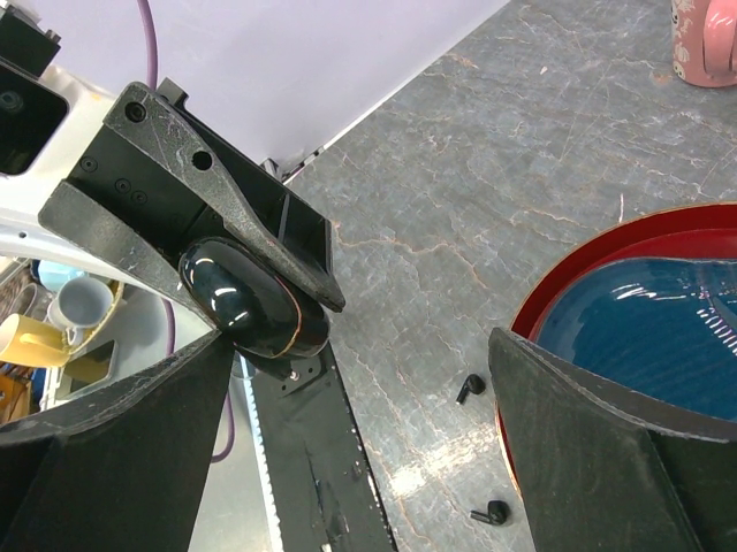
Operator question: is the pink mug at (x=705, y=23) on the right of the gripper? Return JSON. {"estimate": true}
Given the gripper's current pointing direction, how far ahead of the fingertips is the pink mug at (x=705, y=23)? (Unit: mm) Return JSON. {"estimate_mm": 268}
